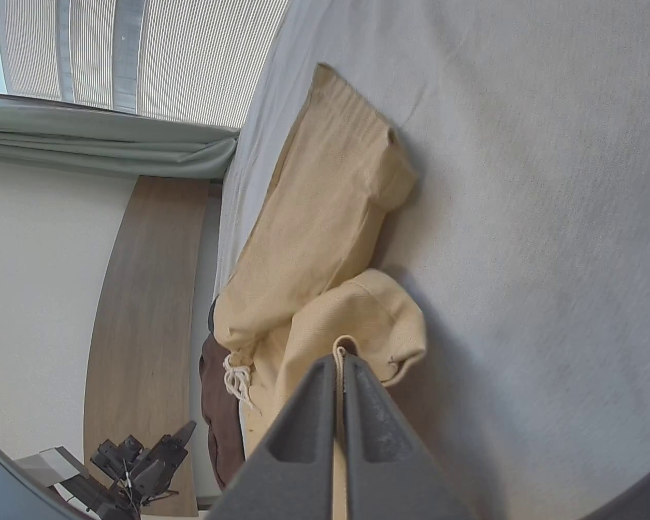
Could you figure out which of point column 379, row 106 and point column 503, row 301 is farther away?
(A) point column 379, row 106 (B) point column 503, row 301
A
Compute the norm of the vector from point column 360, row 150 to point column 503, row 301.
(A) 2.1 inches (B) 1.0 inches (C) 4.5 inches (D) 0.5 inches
C
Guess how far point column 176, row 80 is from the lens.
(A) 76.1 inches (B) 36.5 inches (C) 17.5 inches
B
